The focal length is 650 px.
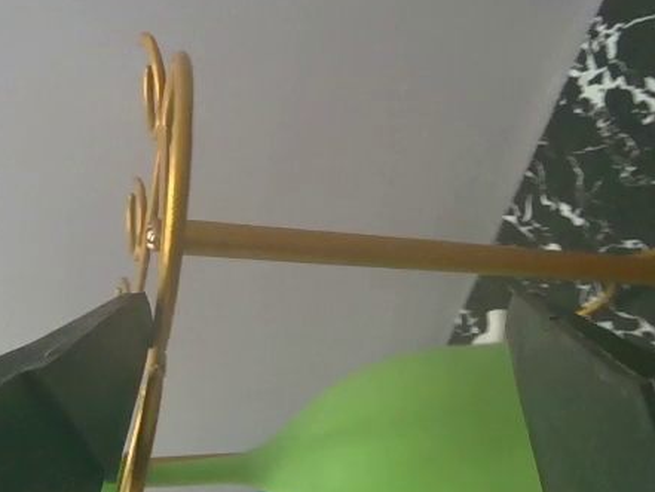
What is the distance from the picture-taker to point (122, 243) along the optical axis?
0.512 metres

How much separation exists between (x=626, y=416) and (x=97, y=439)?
0.086 metres

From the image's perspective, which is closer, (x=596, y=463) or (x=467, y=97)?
(x=596, y=463)

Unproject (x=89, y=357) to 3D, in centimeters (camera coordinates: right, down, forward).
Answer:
(-4.1, 1.9, 11.2)

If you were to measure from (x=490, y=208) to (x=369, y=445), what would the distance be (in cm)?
40.4

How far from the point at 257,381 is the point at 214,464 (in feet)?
1.385

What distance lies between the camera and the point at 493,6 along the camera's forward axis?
469 millimetres

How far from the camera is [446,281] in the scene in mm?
626

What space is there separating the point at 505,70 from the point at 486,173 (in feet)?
0.307

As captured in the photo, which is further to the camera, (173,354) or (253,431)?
(253,431)

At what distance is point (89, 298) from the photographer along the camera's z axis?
0.535 meters

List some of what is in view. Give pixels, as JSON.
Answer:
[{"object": "green plastic wine glass", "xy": [404, 460]}]

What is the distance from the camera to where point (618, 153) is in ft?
1.490

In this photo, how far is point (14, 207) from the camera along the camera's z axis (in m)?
0.470

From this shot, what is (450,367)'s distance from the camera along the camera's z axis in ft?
0.754

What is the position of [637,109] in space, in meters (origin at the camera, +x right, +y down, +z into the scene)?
(0.216, -0.095, 0.440)

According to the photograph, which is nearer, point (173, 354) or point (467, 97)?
point (467, 97)

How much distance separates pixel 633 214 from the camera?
1.449 ft
